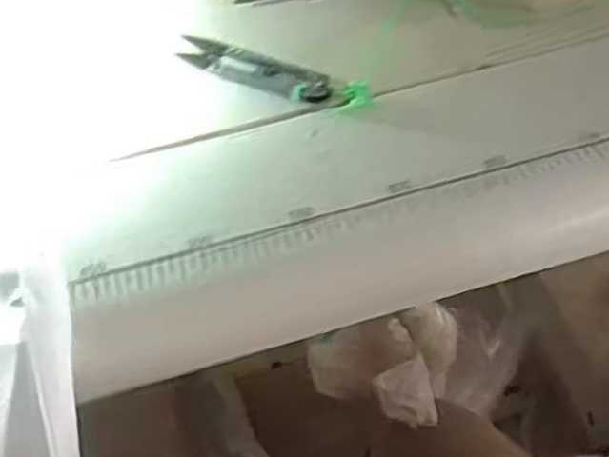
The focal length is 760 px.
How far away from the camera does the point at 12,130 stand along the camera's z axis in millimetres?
378

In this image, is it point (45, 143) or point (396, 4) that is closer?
point (45, 143)

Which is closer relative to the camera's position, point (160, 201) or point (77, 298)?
point (77, 298)

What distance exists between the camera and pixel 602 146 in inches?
14.68

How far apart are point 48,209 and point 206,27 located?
0.14 m

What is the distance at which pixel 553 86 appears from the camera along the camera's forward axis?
1.363 feet

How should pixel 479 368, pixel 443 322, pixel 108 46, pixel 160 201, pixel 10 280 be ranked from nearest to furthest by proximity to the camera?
pixel 10 280
pixel 160 201
pixel 108 46
pixel 443 322
pixel 479 368

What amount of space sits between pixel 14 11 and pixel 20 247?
14.5cm

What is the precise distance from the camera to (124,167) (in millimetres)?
384

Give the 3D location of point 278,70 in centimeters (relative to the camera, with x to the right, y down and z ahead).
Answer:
(-1.4, -8.4, 40.6)

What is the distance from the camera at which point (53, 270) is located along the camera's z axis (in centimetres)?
33.6

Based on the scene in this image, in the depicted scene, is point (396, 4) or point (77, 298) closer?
point (77, 298)

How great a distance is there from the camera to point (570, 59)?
41.5 centimetres

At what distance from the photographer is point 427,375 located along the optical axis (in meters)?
0.51

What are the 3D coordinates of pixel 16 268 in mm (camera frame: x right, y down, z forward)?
(-130, 18, 340)

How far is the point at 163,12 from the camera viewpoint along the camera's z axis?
0.43m

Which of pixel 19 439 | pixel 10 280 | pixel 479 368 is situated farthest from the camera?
pixel 479 368

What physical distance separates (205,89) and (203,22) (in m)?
0.05

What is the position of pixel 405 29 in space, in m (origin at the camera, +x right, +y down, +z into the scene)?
(0.056, -0.112, 0.429)

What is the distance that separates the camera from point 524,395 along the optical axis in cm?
92.8

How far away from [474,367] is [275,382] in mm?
241

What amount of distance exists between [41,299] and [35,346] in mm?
22

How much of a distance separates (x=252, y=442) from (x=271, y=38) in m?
0.53
